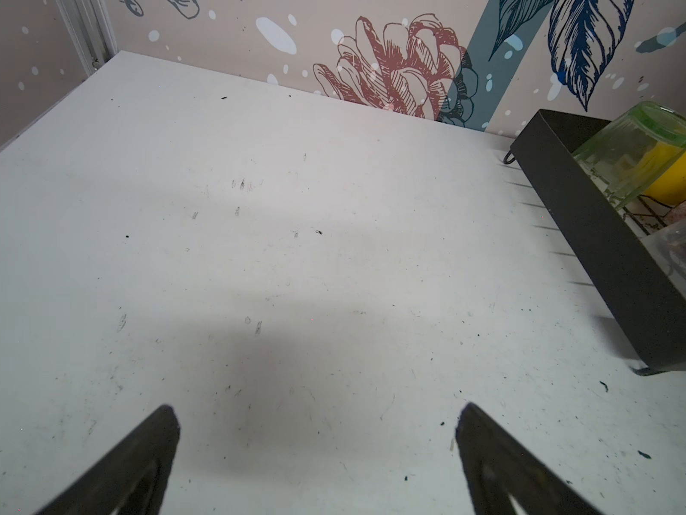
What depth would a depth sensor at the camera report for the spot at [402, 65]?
Roughly 45.1 cm.
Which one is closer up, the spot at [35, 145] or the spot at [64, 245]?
The spot at [64, 245].
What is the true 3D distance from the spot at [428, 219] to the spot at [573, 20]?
Roughly 34.6 cm.
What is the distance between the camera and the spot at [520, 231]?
Roughly 36.4 cm.
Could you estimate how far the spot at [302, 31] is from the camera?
Roughly 41.4 cm.
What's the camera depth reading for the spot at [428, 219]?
Roughly 33.8 cm.
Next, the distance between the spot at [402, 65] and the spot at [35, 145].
Roughly 47.8 cm.
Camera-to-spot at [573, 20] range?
Roughly 41.8 cm.
